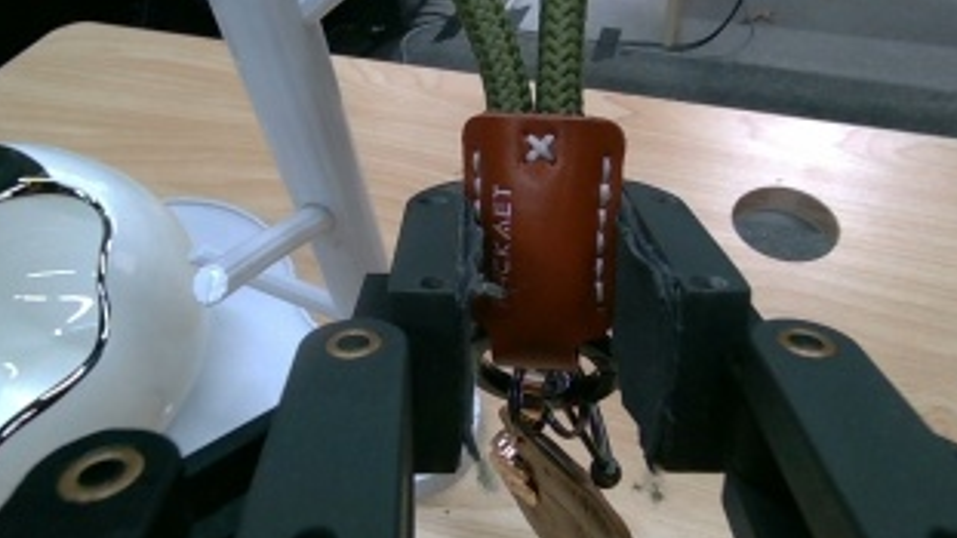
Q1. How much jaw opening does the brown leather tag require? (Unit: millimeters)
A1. around 17 mm

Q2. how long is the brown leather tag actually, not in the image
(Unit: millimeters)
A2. around 33 mm

